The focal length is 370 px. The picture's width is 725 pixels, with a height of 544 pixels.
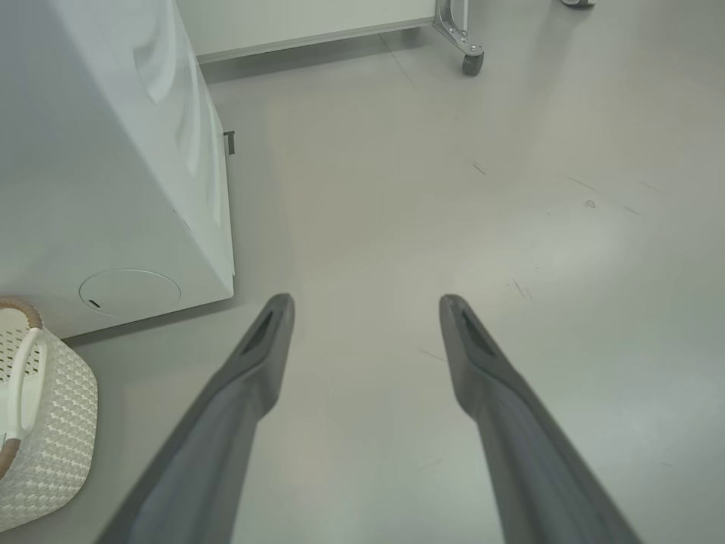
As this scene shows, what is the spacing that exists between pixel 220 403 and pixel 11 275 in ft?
1.528

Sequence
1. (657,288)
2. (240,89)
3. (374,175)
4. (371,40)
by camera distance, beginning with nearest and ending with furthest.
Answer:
(657,288)
(374,175)
(240,89)
(371,40)

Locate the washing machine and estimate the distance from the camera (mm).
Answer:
(95, 189), 334 mm

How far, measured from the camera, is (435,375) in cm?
46.6

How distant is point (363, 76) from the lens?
3.157 ft

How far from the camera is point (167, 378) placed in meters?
0.474

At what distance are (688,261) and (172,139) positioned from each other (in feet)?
2.416

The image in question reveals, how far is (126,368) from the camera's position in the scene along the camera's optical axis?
485mm

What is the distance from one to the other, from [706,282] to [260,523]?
68.6cm

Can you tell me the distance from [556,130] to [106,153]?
791 millimetres

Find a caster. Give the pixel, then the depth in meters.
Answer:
(471,64), 0.905 meters

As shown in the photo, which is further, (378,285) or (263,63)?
(263,63)

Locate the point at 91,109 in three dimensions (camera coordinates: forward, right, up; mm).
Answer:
(285, -213, 127)

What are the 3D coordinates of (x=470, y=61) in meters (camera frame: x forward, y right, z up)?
(0.901, 0.252, 0.494)

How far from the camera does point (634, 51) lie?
0.972m

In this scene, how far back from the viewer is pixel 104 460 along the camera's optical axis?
1.343ft

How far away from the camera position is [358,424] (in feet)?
1.414

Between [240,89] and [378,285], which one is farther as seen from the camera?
[240,89]

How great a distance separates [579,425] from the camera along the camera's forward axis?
42.0 centimetres
